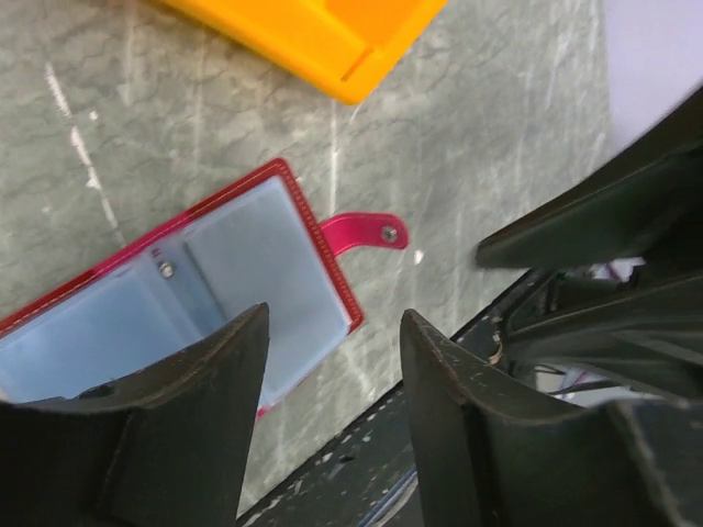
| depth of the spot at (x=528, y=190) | 40.2 cm |
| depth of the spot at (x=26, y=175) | 14.8 cm |
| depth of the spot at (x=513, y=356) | 14.6 cm |
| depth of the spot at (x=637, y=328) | 13.0 cm |
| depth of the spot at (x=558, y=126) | 44.0 cm |
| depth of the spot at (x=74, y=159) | 15.7 cm |
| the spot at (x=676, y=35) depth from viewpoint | 50.4 cm |
